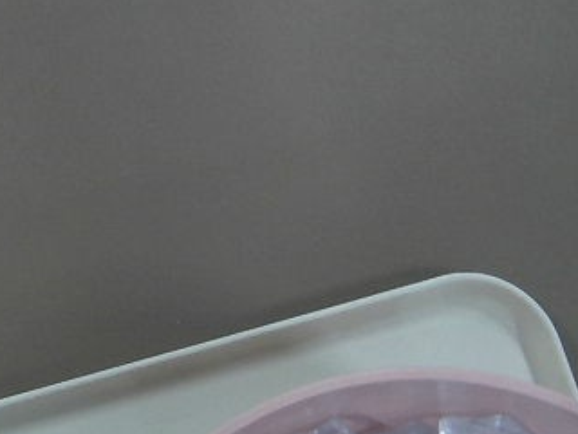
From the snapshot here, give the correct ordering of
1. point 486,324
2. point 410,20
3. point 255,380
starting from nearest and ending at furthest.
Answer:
point 255,380, point 486,324, point 410,20

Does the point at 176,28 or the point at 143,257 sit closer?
the point at 143,257

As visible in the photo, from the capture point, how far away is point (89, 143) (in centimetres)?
32.9

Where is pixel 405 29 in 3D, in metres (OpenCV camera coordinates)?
(0.047, -0.077, 0.363)

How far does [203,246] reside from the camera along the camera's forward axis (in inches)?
12.86

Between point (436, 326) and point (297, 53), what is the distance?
0.404ft

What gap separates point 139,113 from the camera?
1.102 ft

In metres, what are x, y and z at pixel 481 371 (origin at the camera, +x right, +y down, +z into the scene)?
(0.073, 0.060, 0.332)

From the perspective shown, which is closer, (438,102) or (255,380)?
(255,380)

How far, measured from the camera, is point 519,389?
246 mm

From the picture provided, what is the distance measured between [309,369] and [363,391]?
0.273 feet

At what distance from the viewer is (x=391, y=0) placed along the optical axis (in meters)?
0.36

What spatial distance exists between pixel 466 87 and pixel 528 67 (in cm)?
2.8

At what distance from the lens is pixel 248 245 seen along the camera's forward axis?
12.98 inches

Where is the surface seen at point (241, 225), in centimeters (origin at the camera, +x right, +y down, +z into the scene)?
(-1.9, 0.3, 33.1)

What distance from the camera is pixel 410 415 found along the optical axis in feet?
0.85

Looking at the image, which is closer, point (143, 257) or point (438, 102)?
point (143, 257)

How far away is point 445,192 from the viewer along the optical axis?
348 millimetres

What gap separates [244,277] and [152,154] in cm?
6.1

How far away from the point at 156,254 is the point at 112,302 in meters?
0.03

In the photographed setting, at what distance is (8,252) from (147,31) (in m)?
0.11

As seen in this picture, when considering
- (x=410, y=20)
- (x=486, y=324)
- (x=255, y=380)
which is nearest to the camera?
(x=255, y=380)

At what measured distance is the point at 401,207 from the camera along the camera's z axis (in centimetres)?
34.4
